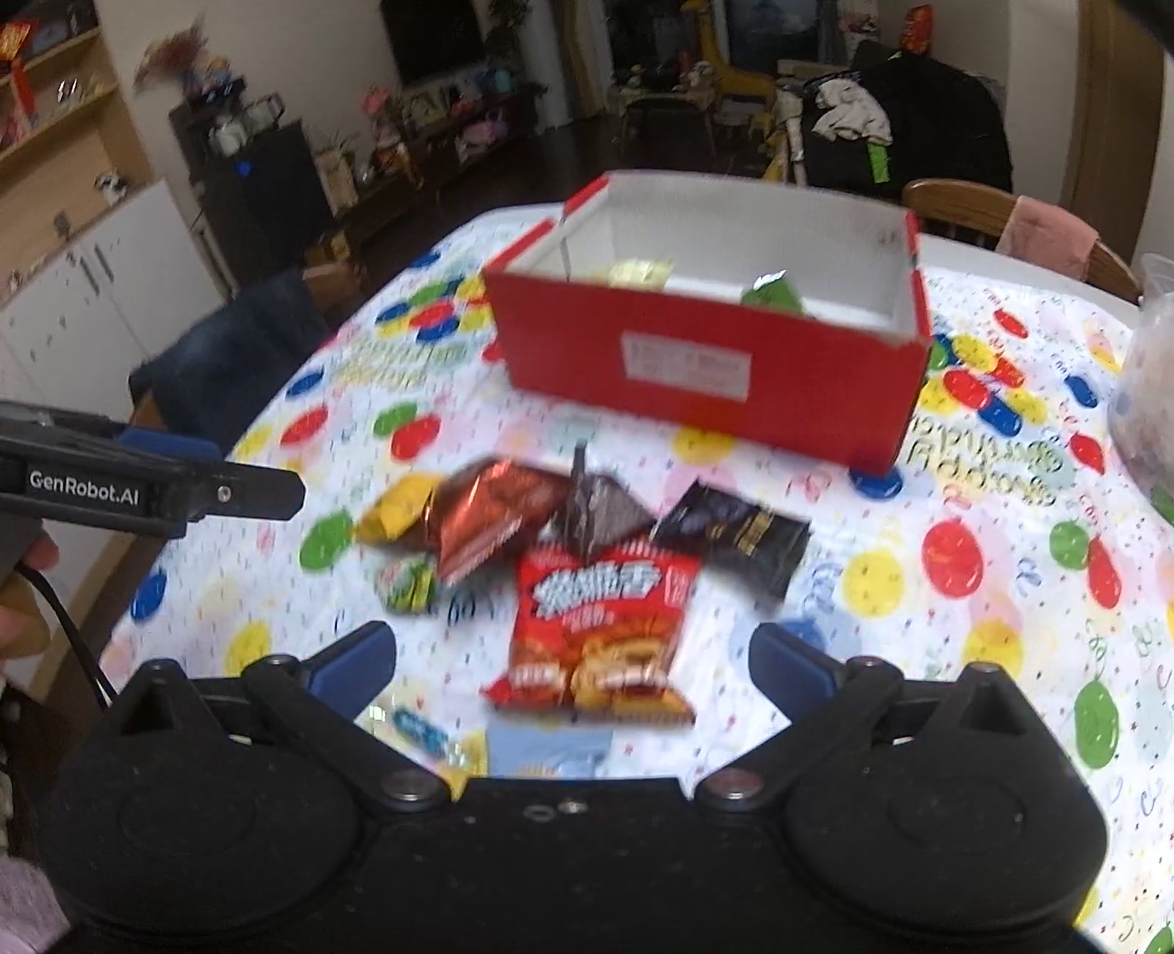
Suppose the red box at (705, 368) exactly fills one box and the black packet at (734, 536) exactly fills another. Which box holds the red box at (705, 368), the bigger box or the smaller box?
[A] the smaller box
[B] the bigger box
B
Does nudging the black packet at (734, 536) on its left side, as the camera sees it, move it closer or farther, relative to the blue wrapper at (547, 749)?
[A] closer
[B] farther
B
